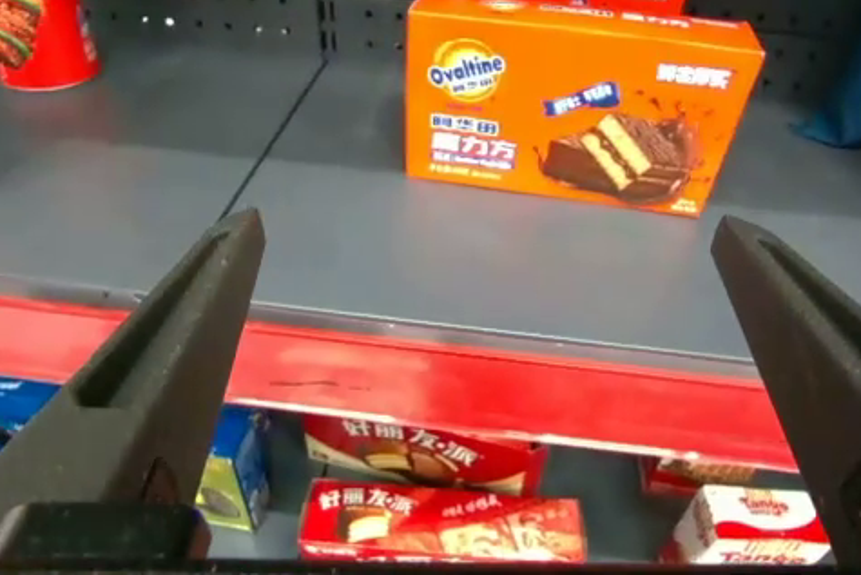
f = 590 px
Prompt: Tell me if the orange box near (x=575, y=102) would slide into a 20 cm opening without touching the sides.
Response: Yes

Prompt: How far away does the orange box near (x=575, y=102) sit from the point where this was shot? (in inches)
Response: 10.9 in

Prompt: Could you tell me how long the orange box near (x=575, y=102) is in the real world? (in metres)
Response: 0.155 m

